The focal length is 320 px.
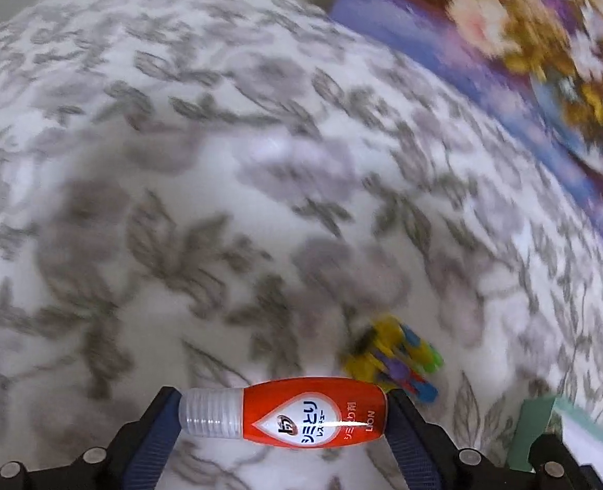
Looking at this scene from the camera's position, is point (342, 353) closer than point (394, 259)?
Yes

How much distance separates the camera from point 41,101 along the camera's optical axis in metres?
0.178

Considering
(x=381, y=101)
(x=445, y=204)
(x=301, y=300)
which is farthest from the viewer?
(x=381, y=101)

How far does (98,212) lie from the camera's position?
5.99 inches

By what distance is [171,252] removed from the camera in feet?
0.504

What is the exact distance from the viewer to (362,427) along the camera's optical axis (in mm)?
96

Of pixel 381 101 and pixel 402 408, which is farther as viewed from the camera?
pixel 381 101

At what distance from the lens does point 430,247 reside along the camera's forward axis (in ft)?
0.642

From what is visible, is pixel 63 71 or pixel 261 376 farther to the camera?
pixel 63 71

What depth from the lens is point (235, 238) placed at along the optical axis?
0.166 meters

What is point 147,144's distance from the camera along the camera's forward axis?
0.174 metres

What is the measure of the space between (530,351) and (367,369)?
160mm

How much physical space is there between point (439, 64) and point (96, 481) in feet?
1.365

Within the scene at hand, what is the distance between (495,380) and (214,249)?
194mm

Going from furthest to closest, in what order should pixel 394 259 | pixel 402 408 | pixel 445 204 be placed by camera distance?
pixel 445 204
pixel 394 259
pixel 402 408

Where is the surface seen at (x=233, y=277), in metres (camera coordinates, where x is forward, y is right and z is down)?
(0.157, -0.034, 0.016)

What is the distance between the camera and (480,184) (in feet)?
0.722

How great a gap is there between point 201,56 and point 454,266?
0.828 ft

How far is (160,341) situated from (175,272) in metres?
0.035

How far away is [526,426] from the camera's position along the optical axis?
15.2 centimetres

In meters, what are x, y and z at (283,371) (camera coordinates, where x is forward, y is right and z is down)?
(0.144, -0.008, 0.060)

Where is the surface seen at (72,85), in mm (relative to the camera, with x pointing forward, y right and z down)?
(190, -179, -143)

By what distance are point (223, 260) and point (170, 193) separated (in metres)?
0.051
